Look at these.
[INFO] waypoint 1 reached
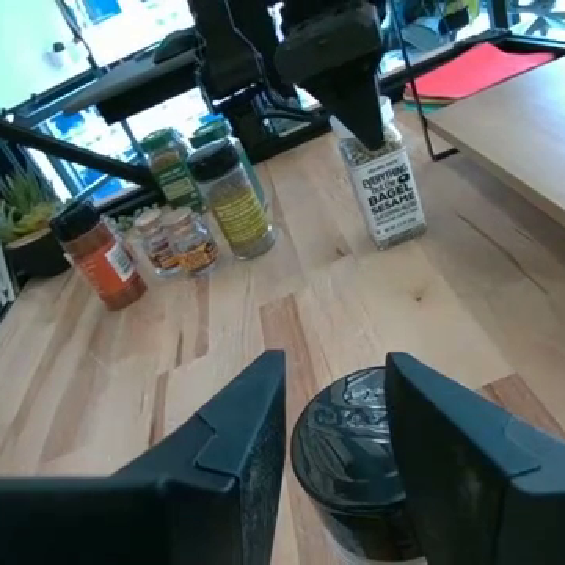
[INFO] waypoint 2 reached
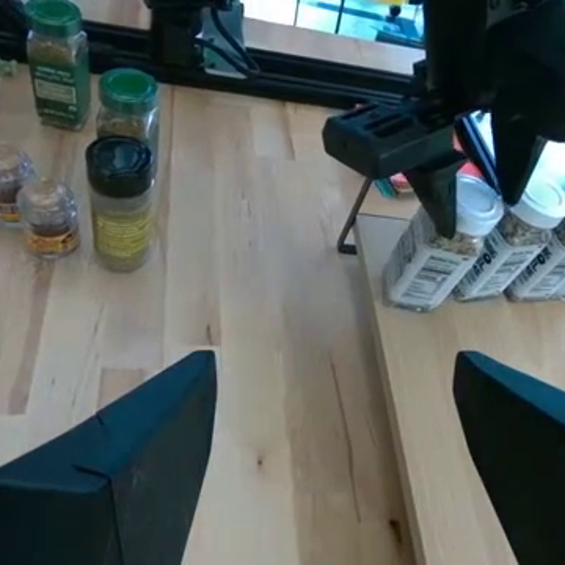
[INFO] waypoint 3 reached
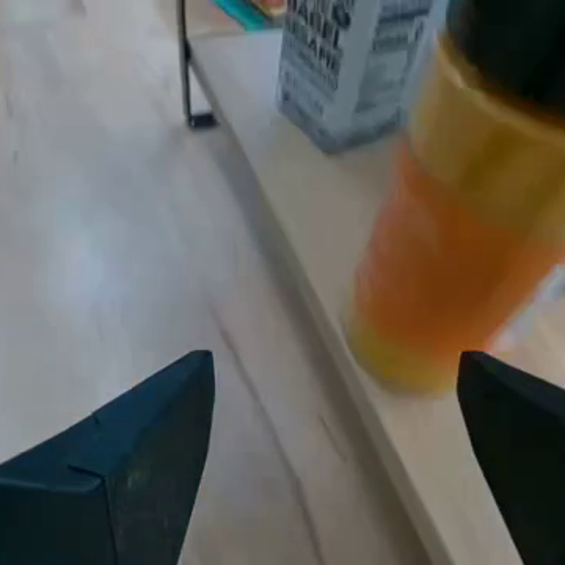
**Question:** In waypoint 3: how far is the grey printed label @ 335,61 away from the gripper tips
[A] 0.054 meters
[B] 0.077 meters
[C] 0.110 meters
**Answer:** [C] 0.110 meters

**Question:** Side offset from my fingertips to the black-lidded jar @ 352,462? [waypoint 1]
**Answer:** right by 0.004 meters

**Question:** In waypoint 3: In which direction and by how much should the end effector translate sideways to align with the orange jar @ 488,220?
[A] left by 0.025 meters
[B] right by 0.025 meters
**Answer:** [B] right by 0.025 meters

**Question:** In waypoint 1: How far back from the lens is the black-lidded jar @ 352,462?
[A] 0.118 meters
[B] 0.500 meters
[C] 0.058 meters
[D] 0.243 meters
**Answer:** [A] 0.118 meters

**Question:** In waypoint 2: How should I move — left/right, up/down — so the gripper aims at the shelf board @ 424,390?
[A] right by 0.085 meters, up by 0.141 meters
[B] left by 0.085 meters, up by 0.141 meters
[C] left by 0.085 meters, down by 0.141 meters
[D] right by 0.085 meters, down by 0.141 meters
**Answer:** [D] right by 0.085 meters, down by 0.141 meters

